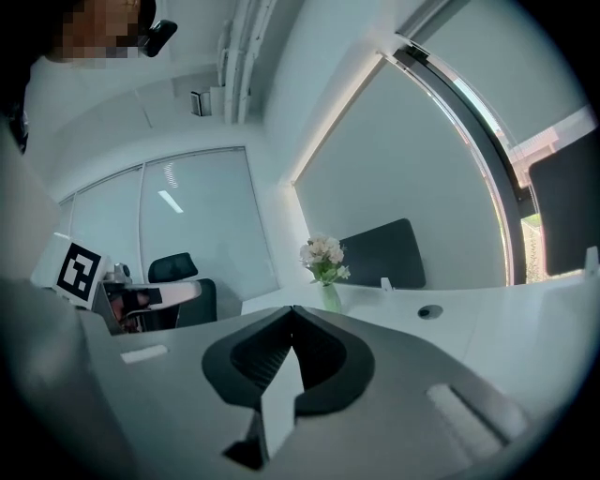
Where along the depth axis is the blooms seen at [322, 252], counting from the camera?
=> roughly 36.6 centimetres
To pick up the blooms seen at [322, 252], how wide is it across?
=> roughly 11.0 centimetres
